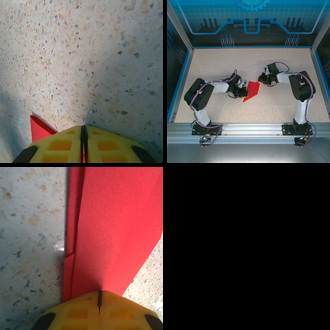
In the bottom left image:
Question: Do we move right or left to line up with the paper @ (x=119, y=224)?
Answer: right

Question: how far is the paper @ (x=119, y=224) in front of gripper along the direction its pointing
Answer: 13 mm

